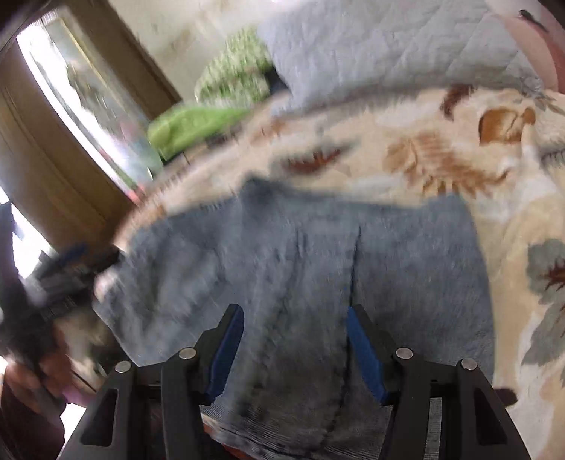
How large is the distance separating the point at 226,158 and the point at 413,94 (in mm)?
436

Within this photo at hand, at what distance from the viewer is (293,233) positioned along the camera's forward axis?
8.72 inches

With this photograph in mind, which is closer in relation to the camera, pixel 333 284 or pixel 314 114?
pixel 333 284

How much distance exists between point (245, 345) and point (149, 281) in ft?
0.549

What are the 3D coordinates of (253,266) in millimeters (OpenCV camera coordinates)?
(-28, 34, 217)

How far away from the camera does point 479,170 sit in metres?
0.181

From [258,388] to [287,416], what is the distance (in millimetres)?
29

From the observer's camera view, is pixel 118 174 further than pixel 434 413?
Yes

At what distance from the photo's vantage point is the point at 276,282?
7.50 inches

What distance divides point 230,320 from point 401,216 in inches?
5.62

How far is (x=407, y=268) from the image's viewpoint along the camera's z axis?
0.135 meters

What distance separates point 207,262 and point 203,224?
7.1cm

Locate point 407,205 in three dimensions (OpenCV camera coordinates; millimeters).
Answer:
(116, -24, 193)

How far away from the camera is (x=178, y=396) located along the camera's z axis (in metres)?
0.051

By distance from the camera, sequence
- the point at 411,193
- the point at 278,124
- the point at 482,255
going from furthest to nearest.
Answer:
1. the point at 278,124
2. the point at 411,193
3. the point at 482,255

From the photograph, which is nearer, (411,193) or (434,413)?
(434,413)

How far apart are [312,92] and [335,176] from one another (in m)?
0.278

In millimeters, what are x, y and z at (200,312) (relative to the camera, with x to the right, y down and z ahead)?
(-82, 79, 208)

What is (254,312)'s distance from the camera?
181 millimetres

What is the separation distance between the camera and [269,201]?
0.264 meters

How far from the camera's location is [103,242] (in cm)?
83.8

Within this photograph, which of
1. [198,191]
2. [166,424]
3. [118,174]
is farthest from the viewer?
[118,174]

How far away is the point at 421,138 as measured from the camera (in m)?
0.260
